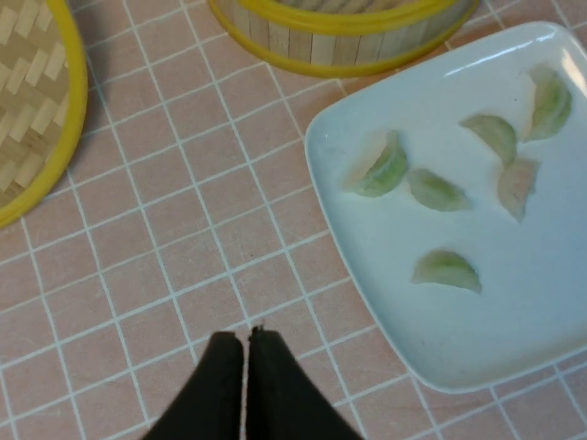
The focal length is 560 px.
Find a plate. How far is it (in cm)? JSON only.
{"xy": [470, 338], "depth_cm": 40.8}
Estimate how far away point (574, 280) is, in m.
0.41
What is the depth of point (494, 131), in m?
0.45
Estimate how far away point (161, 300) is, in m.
0.44
